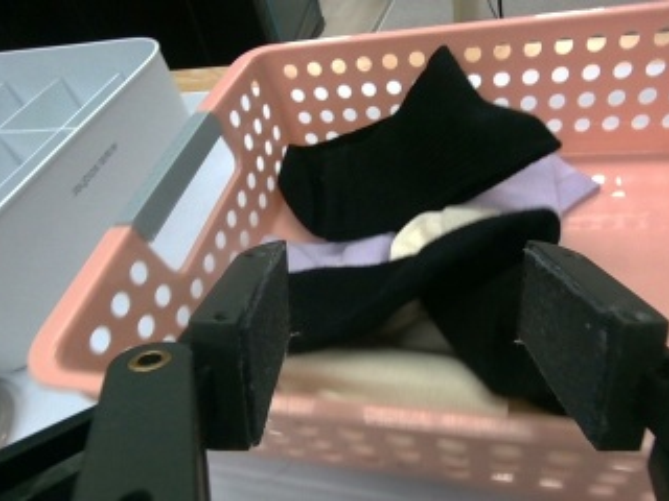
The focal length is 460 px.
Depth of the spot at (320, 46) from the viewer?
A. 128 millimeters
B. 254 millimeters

B.

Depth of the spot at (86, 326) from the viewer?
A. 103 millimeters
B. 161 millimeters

B.

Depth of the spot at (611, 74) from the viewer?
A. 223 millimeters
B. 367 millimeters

A.

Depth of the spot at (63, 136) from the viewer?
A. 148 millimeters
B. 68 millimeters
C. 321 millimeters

C.

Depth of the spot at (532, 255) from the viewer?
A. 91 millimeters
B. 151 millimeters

A.

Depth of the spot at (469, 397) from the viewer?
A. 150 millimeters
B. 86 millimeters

A.

